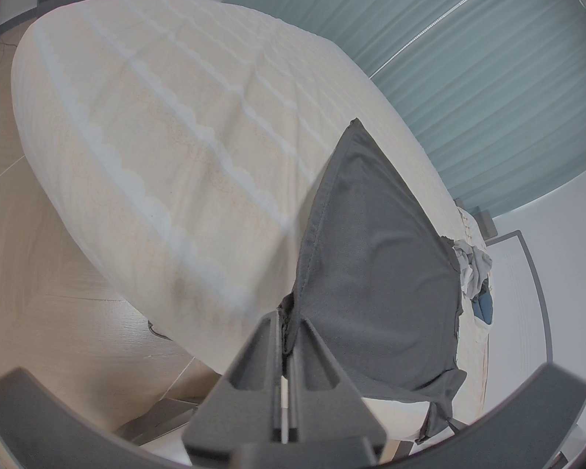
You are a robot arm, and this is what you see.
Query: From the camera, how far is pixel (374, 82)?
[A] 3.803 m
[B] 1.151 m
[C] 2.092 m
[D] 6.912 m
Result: [B]
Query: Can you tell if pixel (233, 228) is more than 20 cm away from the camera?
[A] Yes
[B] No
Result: [B]
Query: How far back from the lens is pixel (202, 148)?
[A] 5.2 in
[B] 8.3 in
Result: [A]
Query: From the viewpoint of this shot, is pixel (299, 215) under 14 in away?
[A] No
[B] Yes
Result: [B]
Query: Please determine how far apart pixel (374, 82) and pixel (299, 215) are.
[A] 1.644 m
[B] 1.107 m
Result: [A]
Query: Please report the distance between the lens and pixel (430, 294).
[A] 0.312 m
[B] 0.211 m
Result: [A]
